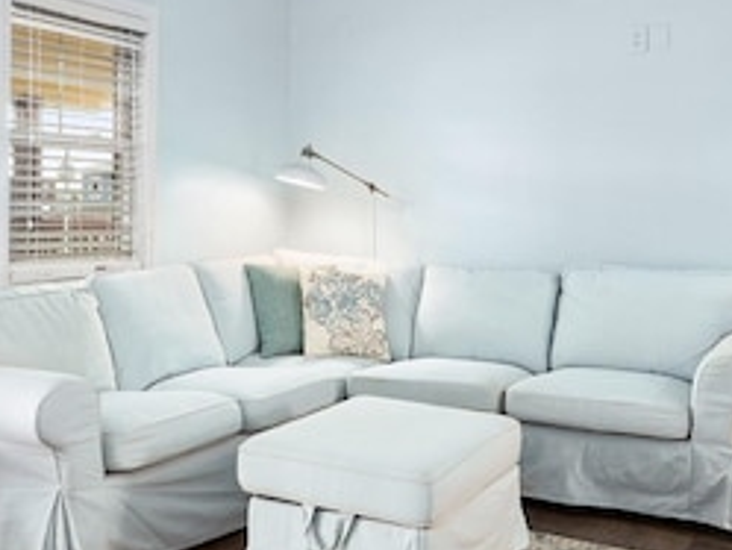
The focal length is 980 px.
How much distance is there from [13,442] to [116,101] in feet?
6.43

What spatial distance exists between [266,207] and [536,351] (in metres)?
1.72

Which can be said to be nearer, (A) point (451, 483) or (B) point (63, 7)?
(A) point (451, 483)

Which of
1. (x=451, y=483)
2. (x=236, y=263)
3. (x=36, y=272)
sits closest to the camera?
(x=451, y=483)

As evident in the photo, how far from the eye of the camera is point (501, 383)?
12.6ft

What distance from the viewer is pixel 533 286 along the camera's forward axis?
4.39 meters

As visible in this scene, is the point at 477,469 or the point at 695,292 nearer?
the point at 477,469

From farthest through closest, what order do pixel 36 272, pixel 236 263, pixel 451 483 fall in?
pixel 236 263, pixel 36 272, pixel 451 483

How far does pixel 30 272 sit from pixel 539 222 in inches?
92.7

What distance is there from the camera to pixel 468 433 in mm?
2930

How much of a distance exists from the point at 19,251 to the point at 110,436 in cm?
118

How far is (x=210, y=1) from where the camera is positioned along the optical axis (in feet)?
15.5

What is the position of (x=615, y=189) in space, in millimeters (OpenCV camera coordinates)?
(1149, -401, 4561)

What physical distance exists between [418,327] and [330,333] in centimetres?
42

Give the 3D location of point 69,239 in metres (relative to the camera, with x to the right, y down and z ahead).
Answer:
(-1.25, -0.15, 4.04)

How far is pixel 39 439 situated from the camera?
266cm

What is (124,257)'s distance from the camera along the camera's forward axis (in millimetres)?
4330

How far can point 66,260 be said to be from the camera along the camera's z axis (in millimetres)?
4014

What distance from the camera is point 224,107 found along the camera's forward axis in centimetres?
483

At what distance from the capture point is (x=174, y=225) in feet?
14.9

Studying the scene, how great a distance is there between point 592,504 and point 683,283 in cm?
102

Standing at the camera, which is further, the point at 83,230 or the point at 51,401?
the point at 83,230

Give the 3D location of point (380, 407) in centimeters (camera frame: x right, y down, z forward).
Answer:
(4, 43, 323)
